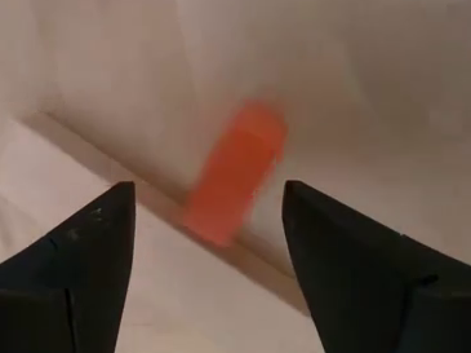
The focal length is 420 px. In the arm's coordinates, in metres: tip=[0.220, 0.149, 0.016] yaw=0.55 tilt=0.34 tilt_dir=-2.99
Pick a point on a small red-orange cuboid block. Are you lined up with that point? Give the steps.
Small red-orange cuboid block: pixel (236, 172)
Where the gripper would land: (229, 182)
Gap right in the image ≈ 0.002 m
Gap up in the image ≈ 0.003 m
Image right, in the arm's axes = (cos(yaw), sin(yaw)) = (cos(0.55), sin(0.55)) = (0.853, 0.523)
Image up, in the arm's axes = (-sin(yaw), cos(yaw)) = (-0.523, 0.853)
Move = gap right * image right + gap up * image up = 0.002 * (0.853, 0.523) + 0.003 * (-0.523, 0.853) = (0.000, 0.004) m
Goal = tip + move = (0.220, 0.149) + (0.000, 0.004) = (0.220, 0.153) m
Length of the move = sqrt(0.000^2 + 0.004^2) = 0.004 m
Lined up (within 0.02 m)? 0.004 < 0.02, so yes
